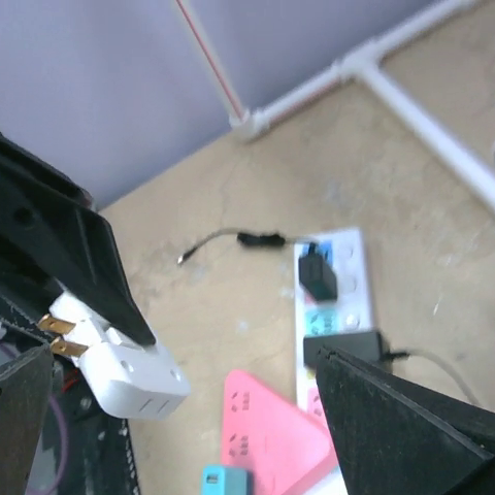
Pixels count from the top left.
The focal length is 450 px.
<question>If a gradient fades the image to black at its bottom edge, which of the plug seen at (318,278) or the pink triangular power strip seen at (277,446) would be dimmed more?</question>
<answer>the pink triangular power strip</answer>
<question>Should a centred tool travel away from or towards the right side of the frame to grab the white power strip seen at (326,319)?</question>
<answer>towards</answer>
